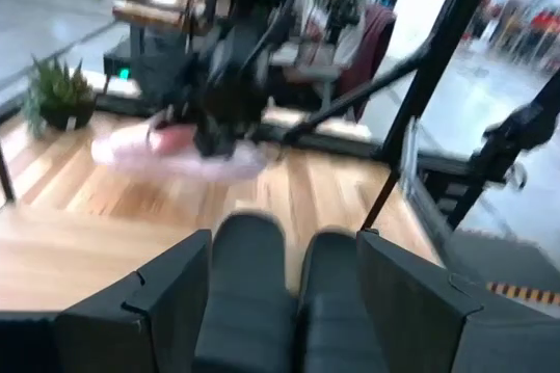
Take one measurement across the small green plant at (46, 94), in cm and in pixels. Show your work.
Physical span ≈ 11.4 cm
Edge pixels: (23, 104), (86, 79)
Span in the image = √((86 - 23)² + (104 - 79)²) = 68 px
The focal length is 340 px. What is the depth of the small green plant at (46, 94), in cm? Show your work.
Depth = focal length × physical span / span in the image = 340 × 11.4 / 68 = 57.0 cm
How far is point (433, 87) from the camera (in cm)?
62.7
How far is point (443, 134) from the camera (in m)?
3.037
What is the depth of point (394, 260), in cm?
8.2
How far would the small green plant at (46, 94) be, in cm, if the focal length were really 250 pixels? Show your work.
Depth = focal length × physical span / span in the image = 250 × 11.4 / 68 = 41.9 cm
